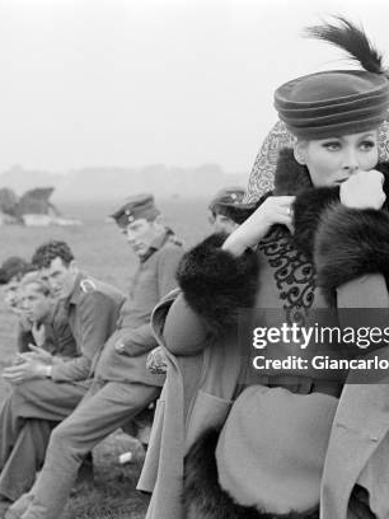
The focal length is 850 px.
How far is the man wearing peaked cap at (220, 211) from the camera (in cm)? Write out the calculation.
Edges: (226, 187), (227, 233)
Physical size ≈ 29.5 cm
Size in pixels = √((227 − 226)² + (233 − 187)²) = 46 px
Distance = focal length × physical size / size in pixels = 850 × 29.5 / 46 = 545.1 cm
